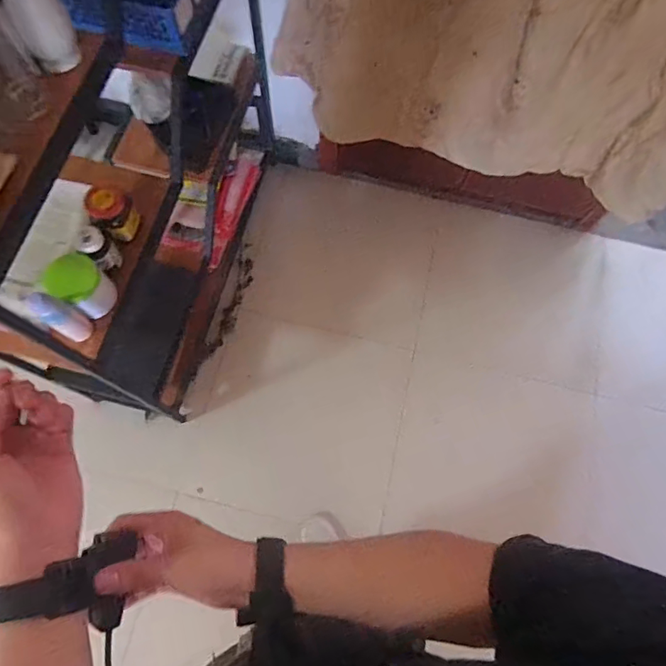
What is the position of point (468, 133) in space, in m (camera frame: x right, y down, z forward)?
(0.374, -0.551, 1.330)

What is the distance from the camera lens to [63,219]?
90.2 cm

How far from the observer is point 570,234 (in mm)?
1769

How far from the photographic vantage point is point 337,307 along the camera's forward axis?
1655mm

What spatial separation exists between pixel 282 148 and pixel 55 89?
1.090m

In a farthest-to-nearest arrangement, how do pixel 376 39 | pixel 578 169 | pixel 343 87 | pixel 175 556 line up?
pixel 578 169 > pixel 343 87 > pixel 376 39 > pixel 175 556

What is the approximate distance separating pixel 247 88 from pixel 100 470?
3.734 ft

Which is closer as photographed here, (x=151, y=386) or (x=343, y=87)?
(x=151, y=386)

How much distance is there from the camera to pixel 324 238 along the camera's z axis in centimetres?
163.2

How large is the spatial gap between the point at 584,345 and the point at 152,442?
1585 millimetres

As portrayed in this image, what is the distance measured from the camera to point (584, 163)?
139.9 centimetres

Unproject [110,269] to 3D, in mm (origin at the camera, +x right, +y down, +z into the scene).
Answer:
(-419, -120, 909)

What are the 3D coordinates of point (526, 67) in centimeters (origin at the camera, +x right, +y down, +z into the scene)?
(44.5, -60.9, 110.5)

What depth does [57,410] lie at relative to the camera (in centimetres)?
37.2

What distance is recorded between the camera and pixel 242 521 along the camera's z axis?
4.433ft

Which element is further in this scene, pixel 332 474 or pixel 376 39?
pixel 332 474

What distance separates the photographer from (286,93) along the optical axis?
1500mm

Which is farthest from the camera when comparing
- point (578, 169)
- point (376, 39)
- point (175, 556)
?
point (578, 169)

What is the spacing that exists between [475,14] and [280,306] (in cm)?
97.1

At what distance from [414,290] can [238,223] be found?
2.081ft

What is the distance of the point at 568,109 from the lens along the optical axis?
1.190 metres

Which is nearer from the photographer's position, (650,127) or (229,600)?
(229,600)

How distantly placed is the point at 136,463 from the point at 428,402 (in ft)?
3.061
